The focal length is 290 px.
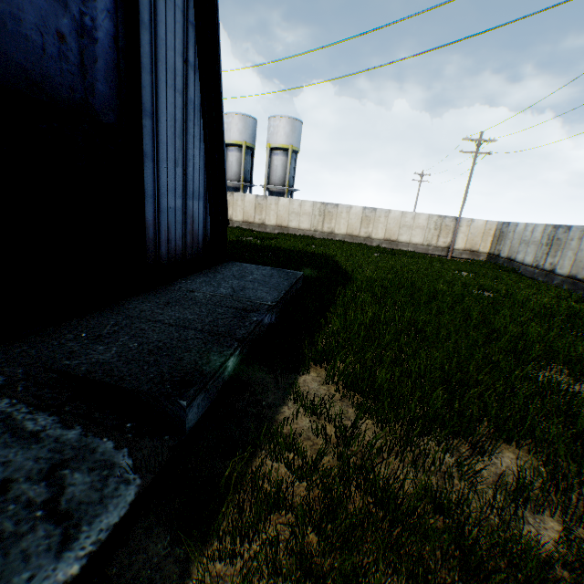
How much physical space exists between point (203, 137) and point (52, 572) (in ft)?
32.4

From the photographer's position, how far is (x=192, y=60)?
805 cm

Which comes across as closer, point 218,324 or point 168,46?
point 218,324

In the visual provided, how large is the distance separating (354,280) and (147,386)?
1055 centimetres

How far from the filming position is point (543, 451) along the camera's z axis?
4352 mm

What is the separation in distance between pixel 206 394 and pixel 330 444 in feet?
6.09

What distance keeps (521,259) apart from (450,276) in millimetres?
10313

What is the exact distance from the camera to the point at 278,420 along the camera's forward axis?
436 centimetres

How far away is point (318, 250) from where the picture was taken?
20.4 m

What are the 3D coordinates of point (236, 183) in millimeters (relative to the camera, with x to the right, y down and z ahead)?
(-6818, -13354, 36062)

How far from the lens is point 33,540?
92.4 inches

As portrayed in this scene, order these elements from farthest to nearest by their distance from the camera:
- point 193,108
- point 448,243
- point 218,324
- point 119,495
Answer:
point 448,243
point 193,108
point 218,324
point 119,495

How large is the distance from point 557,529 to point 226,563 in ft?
11.7

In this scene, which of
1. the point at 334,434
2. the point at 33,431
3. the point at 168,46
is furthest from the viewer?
the point at 168,46

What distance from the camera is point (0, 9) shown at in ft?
12.8

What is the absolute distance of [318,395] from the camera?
5.05 meters

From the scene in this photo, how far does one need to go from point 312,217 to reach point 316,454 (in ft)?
90.9

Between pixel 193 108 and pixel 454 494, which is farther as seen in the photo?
pixel 193 108

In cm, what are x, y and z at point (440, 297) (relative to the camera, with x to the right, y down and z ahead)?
(551, 22, 1086)

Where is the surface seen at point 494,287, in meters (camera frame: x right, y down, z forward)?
(9.92, -0.20, 14.33)

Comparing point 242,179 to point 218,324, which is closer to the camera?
point 218,324

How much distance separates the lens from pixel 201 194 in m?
9.60

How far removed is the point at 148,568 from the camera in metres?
2.48
